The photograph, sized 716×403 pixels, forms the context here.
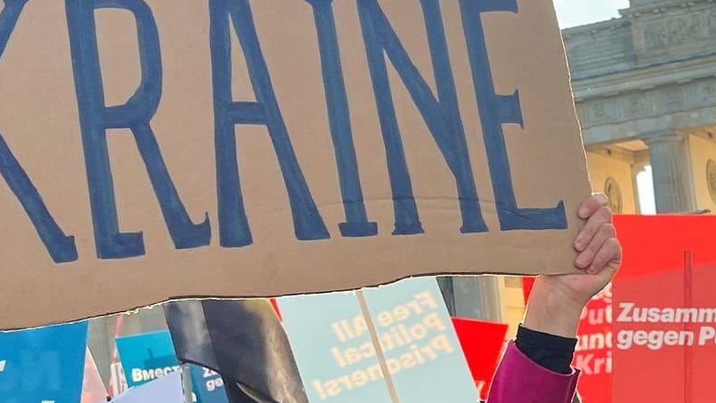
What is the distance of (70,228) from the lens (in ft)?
5.88

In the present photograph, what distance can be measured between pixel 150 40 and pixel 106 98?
0.10 meters

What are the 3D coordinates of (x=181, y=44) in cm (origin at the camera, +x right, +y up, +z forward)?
(-22, 20, 190)

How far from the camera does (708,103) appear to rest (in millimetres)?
46617

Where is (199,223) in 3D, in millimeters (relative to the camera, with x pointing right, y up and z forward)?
(-192, -28, 1832)

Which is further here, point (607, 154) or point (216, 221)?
point (607, 154)

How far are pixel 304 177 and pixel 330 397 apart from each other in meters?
4.03

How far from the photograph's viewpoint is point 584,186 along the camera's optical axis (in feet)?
6.29

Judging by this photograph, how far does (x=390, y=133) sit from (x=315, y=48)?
0.15 m

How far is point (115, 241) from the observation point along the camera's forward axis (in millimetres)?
1800

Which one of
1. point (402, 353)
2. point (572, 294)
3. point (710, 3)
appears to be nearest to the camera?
point (572, 294)

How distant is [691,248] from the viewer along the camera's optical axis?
20.7ft

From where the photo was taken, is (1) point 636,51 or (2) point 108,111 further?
(1) point 636,51

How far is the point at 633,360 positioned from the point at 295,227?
4514 mm

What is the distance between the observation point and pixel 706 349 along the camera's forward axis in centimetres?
614

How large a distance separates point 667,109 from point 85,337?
146ft

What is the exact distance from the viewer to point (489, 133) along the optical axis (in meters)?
1.94

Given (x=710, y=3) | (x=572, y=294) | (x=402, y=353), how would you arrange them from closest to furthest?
(x=572, y=294)
(x=402, y=353)
(x=710, y=3)

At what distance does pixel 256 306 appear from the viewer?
613 cm

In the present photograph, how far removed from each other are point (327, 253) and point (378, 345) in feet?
13.6

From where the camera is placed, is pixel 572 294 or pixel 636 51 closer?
pixel 572 294

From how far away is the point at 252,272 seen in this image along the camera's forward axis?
5.99 ft

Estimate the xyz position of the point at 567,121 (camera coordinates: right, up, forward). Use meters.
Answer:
(0.28, 0.11, 1.95)
